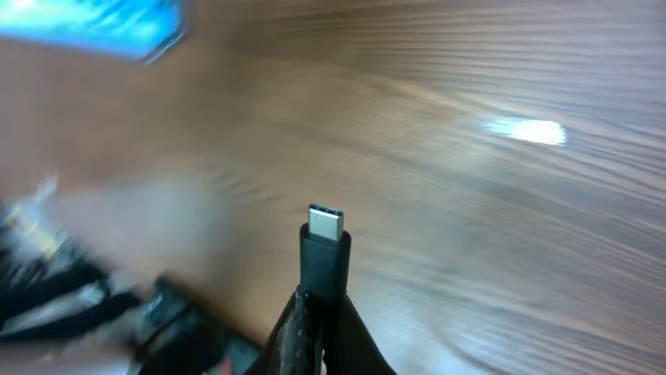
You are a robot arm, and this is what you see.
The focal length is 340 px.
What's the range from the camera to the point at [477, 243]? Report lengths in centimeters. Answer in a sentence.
From where the picture was taken, the point at [477, 243] is about 32.0 cm away.
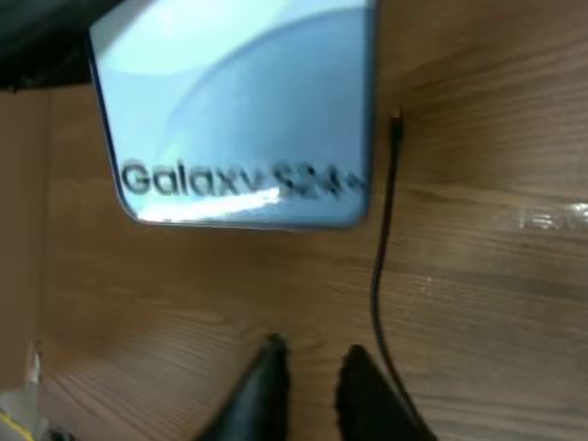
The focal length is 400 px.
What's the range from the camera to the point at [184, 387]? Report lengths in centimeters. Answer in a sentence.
From where the picture was taken, the point at [184, 387] is about 53.4 cm away.
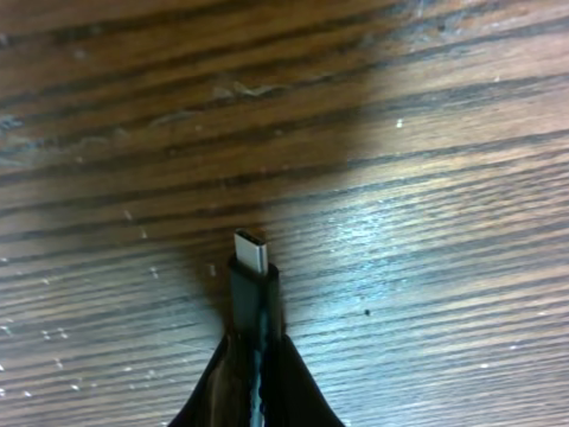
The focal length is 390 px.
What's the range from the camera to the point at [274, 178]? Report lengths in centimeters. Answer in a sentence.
From where the picture was taken, the point at [274, 178] is about 7.6 cm away.
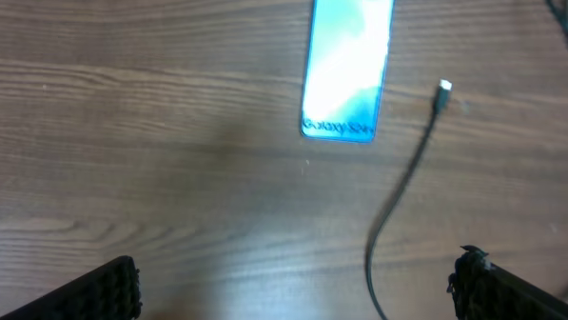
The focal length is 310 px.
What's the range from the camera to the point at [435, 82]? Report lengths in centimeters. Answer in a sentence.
From where the picture was taken, the point at [435, 82] is about 31.2 cm away.
